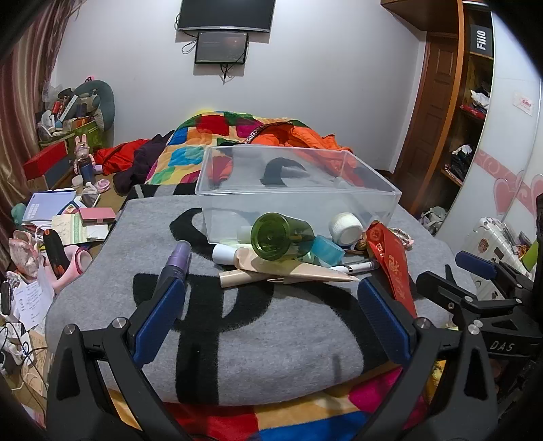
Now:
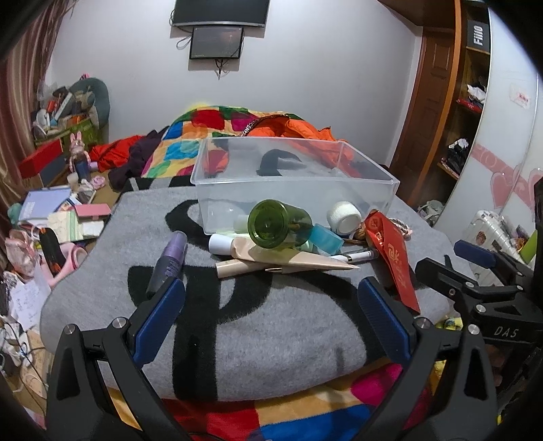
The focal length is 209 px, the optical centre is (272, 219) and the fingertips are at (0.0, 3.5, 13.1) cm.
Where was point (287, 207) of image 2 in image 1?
[289, 219]
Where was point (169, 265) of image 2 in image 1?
[174, 274]
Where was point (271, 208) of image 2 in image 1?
[273, 221]
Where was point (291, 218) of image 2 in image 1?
[293, 230]
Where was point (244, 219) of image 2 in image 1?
[247, 230]
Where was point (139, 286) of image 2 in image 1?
[144, 293]
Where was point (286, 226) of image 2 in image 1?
[288, 238]
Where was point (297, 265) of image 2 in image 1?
[299, 277]
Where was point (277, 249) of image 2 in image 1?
[279, 261]
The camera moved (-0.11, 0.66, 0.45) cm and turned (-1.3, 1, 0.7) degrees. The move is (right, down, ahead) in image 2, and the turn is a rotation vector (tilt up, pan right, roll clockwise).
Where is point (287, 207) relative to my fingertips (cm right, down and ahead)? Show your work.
Match in image 1: (289, 219)
Lens distortion: small
With the camera's turn undone = (289, 219) rotated by (1.3, -1, -0.7) degrees = (285, 214)
Disparity in y = 214 - 207 = 7 px, too small to triangulate
Estimated depth ~ 17.3 cm
Right of the camera = (x - centre x) * depth / focal length = (287 - 272) * 17.3 / 209 = 1.2 cm
Down from the camera = (y - centre y) * depth / focal length = (207 - 219) * 17.3 / 209 = -1.0 cm
Offset = (right, down, depth) - fingertips = (1.2, -1.0, 17.3) - (0.0, 3.5, 13.1) = (1.2, -4.5, 4.2) cm
Would closing now pinch that exact spot? no
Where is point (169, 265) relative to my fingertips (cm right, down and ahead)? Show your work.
Match in image 1: (174, 274)
Lens distortion: too large to triangulate
Estimated depth ~ 16.9 cm
Right of the camera ~ -9.2 cm
Down from the camera ~ 4.2 cm
Offset = (right, down, depth) - fingertips = (-9.2, 4.2, 16.9) - (0.0, 3.5, 13.1) = (-9.2, 0.7, 3.8) cm
Would closing now pinch that exact spot? no
